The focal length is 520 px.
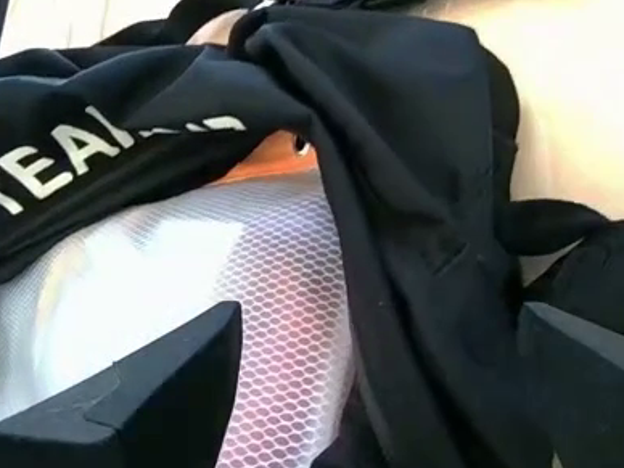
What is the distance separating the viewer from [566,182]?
0.710 ft

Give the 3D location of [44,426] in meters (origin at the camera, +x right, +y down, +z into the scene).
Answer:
(-0.030, 0.022, 0.059)

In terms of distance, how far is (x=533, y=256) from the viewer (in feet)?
0.63

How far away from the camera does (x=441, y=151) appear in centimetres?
17.7

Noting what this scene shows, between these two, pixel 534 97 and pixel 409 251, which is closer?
pixel 409 251

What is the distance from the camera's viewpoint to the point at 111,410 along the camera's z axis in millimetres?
63

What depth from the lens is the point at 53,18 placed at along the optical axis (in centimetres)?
53.5

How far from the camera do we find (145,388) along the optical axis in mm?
68

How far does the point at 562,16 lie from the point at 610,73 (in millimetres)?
39

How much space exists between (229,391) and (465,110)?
0.13m

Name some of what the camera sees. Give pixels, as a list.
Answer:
- white mesh panel (269,316)

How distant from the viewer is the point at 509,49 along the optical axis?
0.25m

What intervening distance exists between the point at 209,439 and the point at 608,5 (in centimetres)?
24.5

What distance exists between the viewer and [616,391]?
0.220ft

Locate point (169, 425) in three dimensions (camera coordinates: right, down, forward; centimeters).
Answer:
(-1.9, 2.6, 7.1)

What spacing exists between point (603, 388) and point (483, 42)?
0.23 metres

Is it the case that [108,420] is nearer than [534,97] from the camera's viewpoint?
Yes

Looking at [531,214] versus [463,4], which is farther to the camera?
[463,4]
